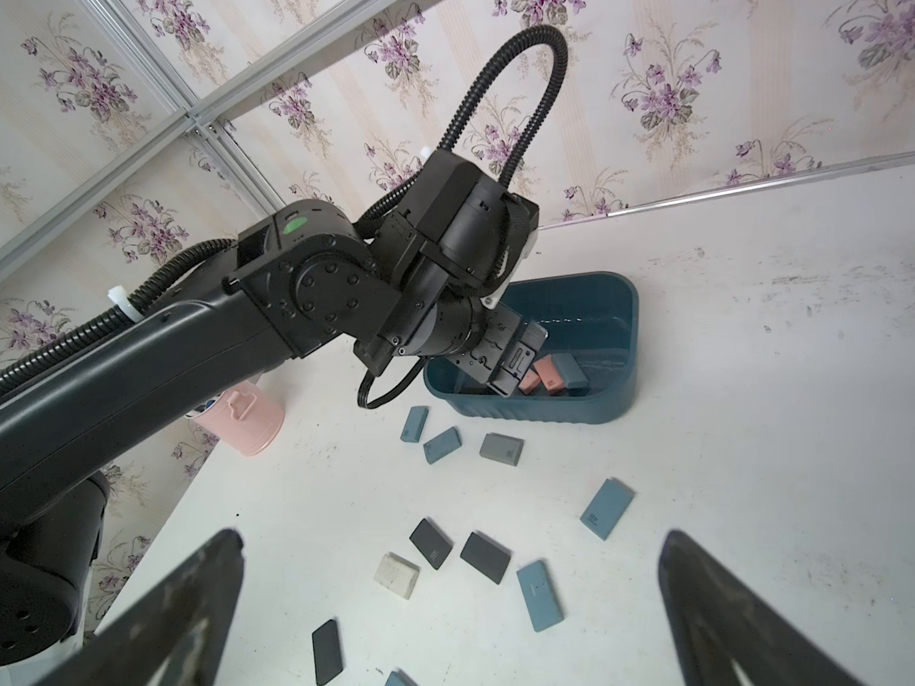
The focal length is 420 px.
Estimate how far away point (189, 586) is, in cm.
7.7
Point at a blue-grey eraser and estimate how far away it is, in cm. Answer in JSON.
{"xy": [445, 441], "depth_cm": 50.5}
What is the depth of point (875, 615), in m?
0.27
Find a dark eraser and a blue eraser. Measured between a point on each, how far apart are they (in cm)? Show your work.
Dark eraser: pixel (482, 552), depth ≈ 40.4 cm
Blue eraser: pixel (614, 495), depth ≈ 37.9 cm
Offset in the image plane ≈ 13.2 cm
Depth offset = 40.4 − 37.9 = 2.5 cm
Total distance = √(offset in the image plane² + depth offset²) = √(13.2² + 2.5²) = 13.4 cm
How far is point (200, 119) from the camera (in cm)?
77.5
